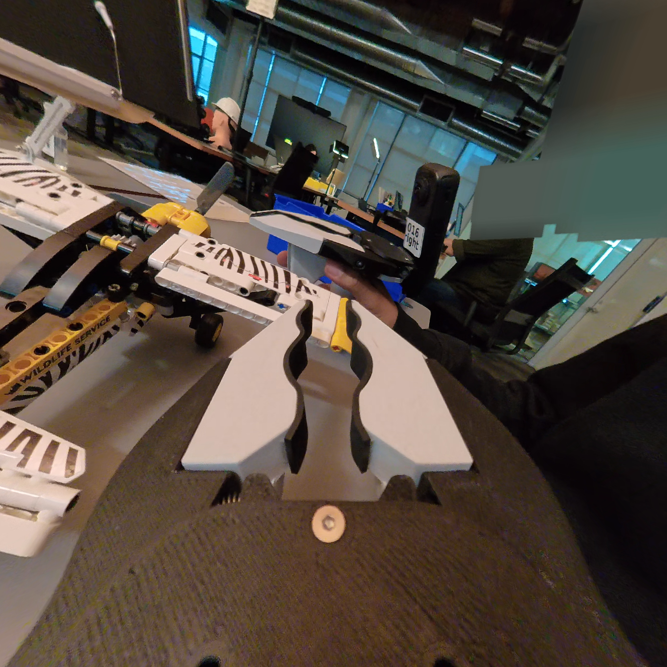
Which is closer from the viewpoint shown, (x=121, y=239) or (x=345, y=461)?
(x=121, y=239)

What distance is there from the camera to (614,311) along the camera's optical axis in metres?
2.759

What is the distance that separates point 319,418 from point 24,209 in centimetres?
21.9

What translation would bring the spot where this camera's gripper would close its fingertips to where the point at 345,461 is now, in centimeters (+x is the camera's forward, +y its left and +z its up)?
(5.6, -0.9, -11.0)

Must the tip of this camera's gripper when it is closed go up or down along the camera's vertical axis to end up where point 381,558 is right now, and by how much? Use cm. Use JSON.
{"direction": "down", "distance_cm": 5.1}

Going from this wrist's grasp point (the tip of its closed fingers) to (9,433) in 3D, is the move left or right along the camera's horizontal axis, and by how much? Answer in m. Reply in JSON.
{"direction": "left", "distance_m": 0.105}

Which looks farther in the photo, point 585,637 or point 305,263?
point 305,263

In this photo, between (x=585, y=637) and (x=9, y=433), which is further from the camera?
(x=9, y=433)

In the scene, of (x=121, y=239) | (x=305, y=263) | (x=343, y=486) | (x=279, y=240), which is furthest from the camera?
(x=279, y=240)

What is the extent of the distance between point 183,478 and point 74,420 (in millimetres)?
144

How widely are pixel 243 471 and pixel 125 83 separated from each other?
52.1 cm

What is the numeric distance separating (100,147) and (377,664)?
530.1 centimetres

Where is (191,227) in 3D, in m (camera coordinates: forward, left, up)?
(0.210, 0.107, 0.080)

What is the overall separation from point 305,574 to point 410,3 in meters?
5.594

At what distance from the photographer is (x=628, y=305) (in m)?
2.643

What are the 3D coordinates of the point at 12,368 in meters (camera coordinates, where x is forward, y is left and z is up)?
(0.112, 0.129, -0.014)

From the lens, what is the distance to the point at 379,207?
249.0 centimetres

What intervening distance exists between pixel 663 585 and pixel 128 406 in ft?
1.055

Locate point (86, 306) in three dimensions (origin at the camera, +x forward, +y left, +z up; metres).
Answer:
(0.147, 0.130, 0.014)

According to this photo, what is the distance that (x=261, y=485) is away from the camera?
59 mm

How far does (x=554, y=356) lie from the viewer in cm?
323.0

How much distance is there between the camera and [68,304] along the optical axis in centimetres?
12.4

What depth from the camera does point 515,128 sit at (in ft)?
15.016

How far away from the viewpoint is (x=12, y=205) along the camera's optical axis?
0.494 ft

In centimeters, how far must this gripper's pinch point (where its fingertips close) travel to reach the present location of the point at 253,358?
6.8

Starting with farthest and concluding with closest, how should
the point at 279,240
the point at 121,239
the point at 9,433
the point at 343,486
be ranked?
the point at 279,240
the point at 343,486
the point at 121,239
the point at 9,433

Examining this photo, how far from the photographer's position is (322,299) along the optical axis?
0.192 m
